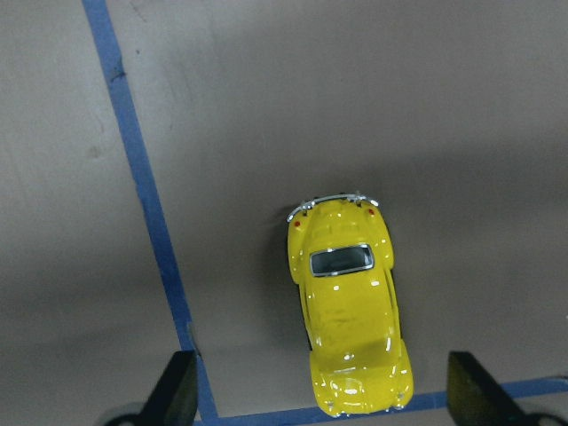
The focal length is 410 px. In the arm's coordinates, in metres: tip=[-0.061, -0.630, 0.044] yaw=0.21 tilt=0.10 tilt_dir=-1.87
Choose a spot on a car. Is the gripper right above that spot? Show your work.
Car: pixel (340, 246)
Spot straight below the gripper: (317, 335)
Error right in the picture ≈ 0.010 m
Error up in the picture ≈ 0.040 m
Picture right, in the arm's axes = (cos(yaw), sin(yaw)) = (cos(0.21), sin(0.21)) = (0.978, 0.208)
Picture up, in the arm's axes = (-sin(yaw), cos(yaw)) = (-0.208, 0.978)
Move = error right × picture right + error up × picture up = 0.010 × (0.978, 0.208) + 0.040 × (-0.208, 0.978) = (0.001, 0.041) m
Goal = tip + move = (-0.061, -0.630) + (0.001, 0.041) = (-0.060, -0.589) m
Distance to move = √(0.001² + 0.041²) = 0.041 m
Lined up (within 0.02 m)? 0.041 ≥ 0.02, so no
